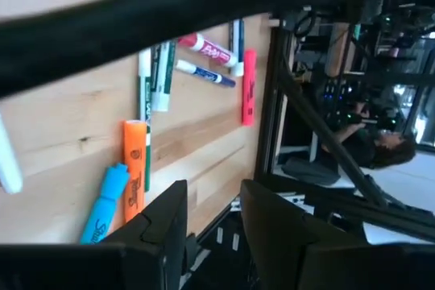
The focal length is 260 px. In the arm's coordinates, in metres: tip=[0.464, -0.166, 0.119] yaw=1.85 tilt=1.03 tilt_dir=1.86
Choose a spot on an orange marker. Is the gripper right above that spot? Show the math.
Orange marker: pixel (135, 164)
Going straight down, the gripper lands at: (49, 145)
Gap right in the picture ~ 0.061 m
Gap up in the picture ~ -0.033 m
Picture right, in the arm's axes = (cos(yaw), sin(yaw)) = (cos(1.85), sin(1.85)) = (-0.276, 0.961)
Picture up, in the arm's axes = (-sin(yaw), cos(yaw)) = (-0.961, -0.276)
Move = gap right * picture right + gap up * picture up = 0.061 * (-0.276, 0.961) + (-0.033) * (-0.961, -0.276) = (0.015, 0.068) m
New position = tip + move = (0.464, -0.166) + (0.015, 0.068) = (0.479, -0.098) m
Distance to move = sqrt(0.015**2 + 0.068**2) = 0.070 m
Lined up (within 0.02 m)? 0.070 >= 0.02, so no
